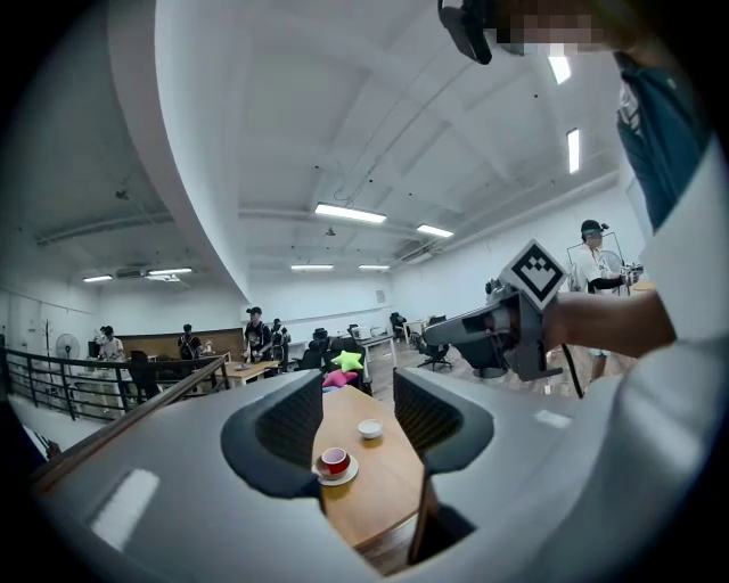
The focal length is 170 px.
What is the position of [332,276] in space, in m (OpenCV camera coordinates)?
(-1.127, -0.469, 6.582)

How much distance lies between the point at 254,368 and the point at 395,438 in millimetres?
2354

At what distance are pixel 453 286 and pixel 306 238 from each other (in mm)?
4736

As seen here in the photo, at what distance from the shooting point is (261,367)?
2131mm

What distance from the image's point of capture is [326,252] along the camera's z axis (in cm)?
536.3

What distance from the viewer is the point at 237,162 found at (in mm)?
1858

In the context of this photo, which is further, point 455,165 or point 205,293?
point 205,293

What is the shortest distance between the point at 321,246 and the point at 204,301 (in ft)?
13.701

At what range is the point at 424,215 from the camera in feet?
14.681

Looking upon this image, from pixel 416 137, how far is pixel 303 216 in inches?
103.36

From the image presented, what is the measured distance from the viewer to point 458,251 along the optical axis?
501.5 cm

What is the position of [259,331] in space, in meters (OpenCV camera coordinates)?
(-1.736, 0.751, 2.620)

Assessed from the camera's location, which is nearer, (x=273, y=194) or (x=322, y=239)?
(x=273, y=194)

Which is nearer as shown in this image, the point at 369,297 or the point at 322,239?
the point at 322,239

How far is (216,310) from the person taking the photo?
4.453 meters

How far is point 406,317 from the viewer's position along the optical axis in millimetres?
6748

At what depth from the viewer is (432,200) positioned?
12.600 feet

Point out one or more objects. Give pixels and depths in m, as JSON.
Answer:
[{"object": "bowl", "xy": [369, 430], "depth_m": 0.578}]
